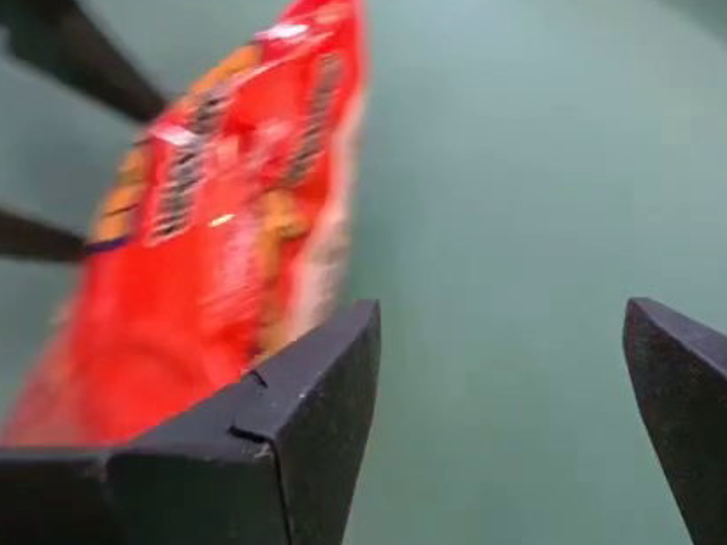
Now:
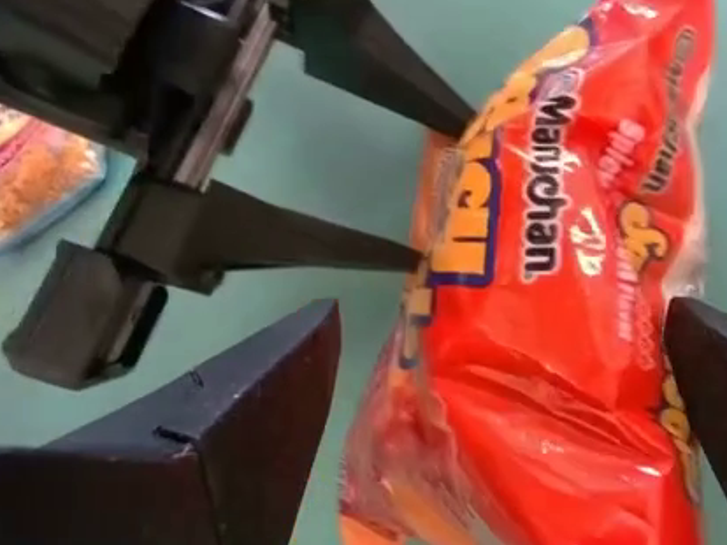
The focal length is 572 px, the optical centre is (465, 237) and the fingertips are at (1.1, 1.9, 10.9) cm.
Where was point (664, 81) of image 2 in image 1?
[308, 95]
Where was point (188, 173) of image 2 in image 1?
out of view
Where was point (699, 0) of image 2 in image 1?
[349, 35]
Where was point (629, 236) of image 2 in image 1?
[268, 217]
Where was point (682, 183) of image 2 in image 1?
[320, 178]
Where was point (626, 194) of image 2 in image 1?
[265, 181]
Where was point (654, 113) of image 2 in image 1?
[295, 119]
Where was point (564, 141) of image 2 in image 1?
[211, 133]
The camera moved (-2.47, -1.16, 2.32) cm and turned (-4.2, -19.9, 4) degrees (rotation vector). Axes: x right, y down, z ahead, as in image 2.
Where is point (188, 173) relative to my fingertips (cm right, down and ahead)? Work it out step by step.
Match in image 1: out of view, so can't triangulate
Depth by eye ≈ 16.0 cm
Right of the camera = (x − centre x) × depth ÷ focal length = (188 − 465) × 16.0 ÷ 572 = -7.7 cm
Down from the camera = (y − centre y) × depth ÷ focal length = (173 − 237) × 16.0 ÷ 572 = -1.8 cm
From the fingertips = (right, down, depth) − fingertips = (-7.7, -1.8, 16.0) − (1.1, 1.9, 10.9) = (-8.8, -3.7, 5.1) cm
Would the fingertips close on that exact spot? no
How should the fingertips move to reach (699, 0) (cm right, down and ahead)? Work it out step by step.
Match in image 1: (349, 35)
Lens distortion: small
With the camera's turn undone = (349, 35) rotated by (4.2, 19.9, -4) degrees = (534, -9)
Disparity in x = 534 − 699 = -165 px
Pixels from centre = 534 − 465 = 69 px
Depth = (focal length × move right − pixels from centre × move ahead) ÷ disparity = (572 × (-2.47) − 69 × 2.32) ÷ (-165) = (-1412.84 − 160.08) ÷ (-165) = -1572.92 ÷ (-165) = 9.5 cm
Right of the camera = (x − centre x) × depth ÷ focal length = (699 − 465) × 9.5 ÷ 572 = 3.9 cm
Down from the camera = (y − centre y) × depth ÷ focal length = (0 − 237) × 9.5 ÷ 572 = -3.9 cm
From the fingertips = (right, down, depth) − fingertips = (3.9, -3.9, 9.5) − (1.1, 1.9, 10.9) = (2.8, -5.8, -1.4) cm
Would the fingertips close on that exact spot? no
